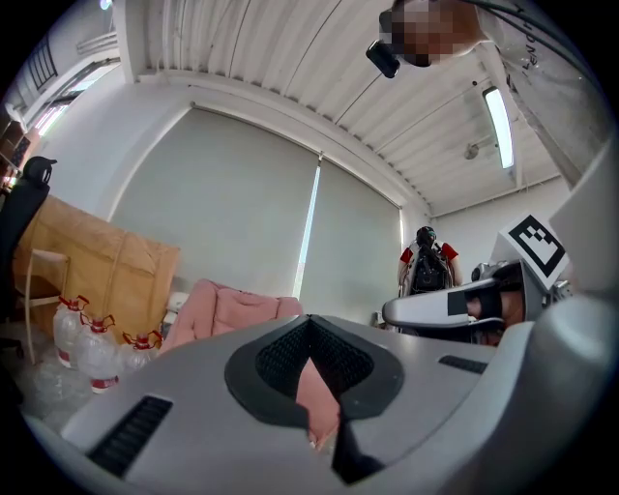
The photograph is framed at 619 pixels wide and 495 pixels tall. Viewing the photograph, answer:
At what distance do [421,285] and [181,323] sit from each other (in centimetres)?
131.2

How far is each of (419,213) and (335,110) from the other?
2299 millimetres

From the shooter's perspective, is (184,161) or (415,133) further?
(415,133)

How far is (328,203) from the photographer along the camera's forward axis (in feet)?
5.067

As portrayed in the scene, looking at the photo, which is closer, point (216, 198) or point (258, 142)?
point (216, 198)

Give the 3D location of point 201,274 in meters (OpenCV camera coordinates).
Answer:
(-0.759, 0.203, 0.895)

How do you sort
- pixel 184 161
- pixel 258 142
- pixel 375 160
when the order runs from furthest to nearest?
1. pixel 375 160
2. pixel 258 142
3. pixel 184 161

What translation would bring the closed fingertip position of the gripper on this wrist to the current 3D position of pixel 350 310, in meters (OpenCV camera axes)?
(0.430, 0.626, 1.302)

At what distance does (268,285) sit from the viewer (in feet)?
3.618

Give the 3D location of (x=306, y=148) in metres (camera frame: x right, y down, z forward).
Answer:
(-0.028, -1.181, 1.578)

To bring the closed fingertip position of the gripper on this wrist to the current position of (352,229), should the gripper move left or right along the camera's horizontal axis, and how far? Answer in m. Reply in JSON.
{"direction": "right", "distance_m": 0.500}

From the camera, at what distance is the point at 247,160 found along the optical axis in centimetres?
121.5

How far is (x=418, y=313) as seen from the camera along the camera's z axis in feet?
0.308

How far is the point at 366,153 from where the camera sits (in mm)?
1678

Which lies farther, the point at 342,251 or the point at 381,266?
the point at 381,266

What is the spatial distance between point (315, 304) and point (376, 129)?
213.6cm

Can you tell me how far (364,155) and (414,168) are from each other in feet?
3.050

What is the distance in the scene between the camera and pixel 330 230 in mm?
1483

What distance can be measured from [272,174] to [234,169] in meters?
0.354

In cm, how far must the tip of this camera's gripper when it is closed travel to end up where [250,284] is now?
106.2

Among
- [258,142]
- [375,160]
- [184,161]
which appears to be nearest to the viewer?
[184,161]

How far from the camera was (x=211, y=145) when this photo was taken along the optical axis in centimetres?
106.9

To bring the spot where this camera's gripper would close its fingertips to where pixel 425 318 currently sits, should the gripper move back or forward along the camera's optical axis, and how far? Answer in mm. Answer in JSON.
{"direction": "back", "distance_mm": 21}

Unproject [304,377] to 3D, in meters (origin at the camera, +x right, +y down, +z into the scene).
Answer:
(-0.015, 0.477, 0.421)

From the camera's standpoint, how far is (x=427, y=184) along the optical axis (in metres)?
2.015

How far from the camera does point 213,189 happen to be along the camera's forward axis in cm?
103.2

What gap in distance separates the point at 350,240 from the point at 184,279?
1.570 metres
